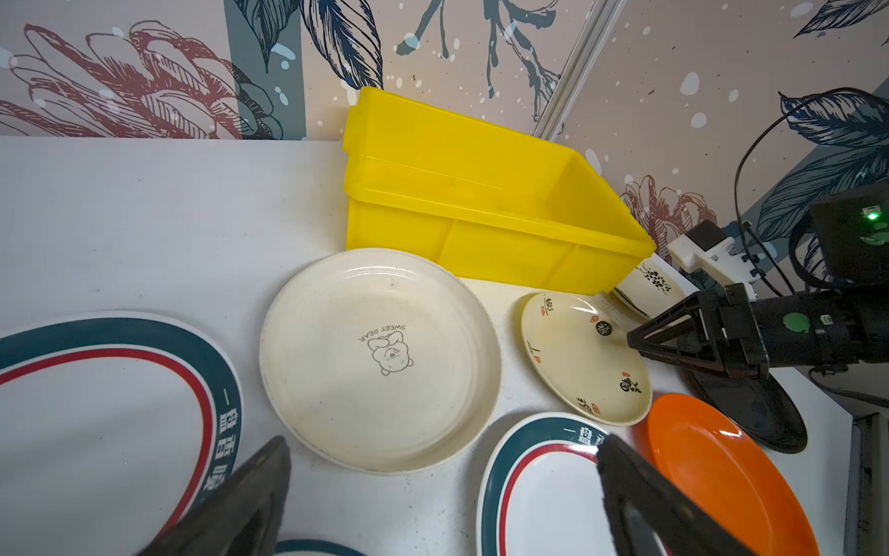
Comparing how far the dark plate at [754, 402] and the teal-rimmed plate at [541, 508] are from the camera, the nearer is the teal-rimmed plate.
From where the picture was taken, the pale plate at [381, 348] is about 0.28 m away.
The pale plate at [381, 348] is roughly 0.20 m across.
